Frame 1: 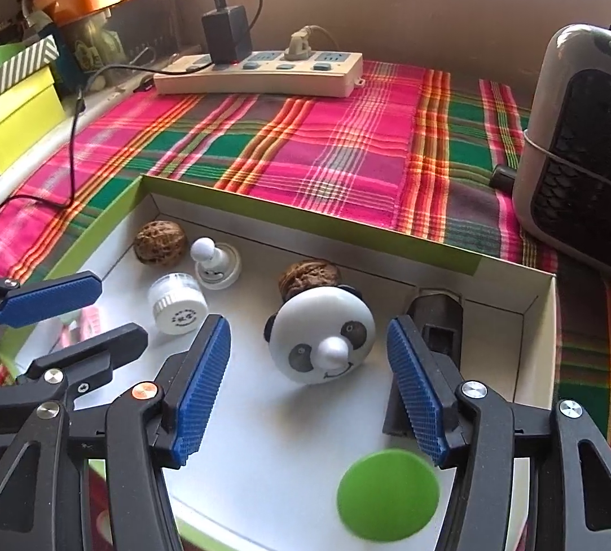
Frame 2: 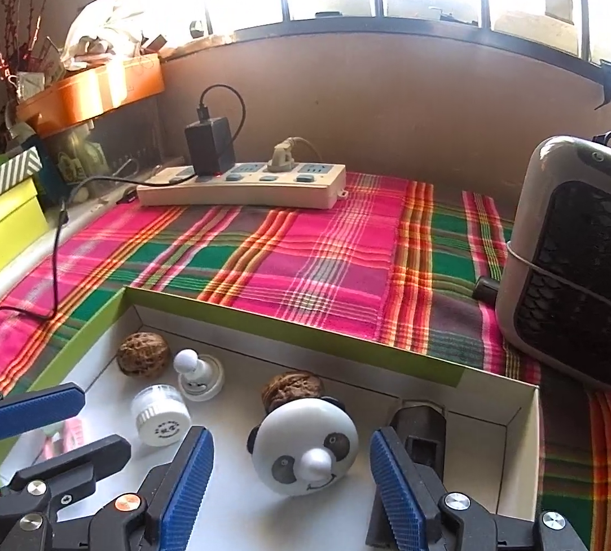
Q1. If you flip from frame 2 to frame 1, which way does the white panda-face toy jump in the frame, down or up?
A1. up

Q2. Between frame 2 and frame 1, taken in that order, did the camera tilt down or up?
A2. down

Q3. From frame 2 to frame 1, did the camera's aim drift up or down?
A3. down

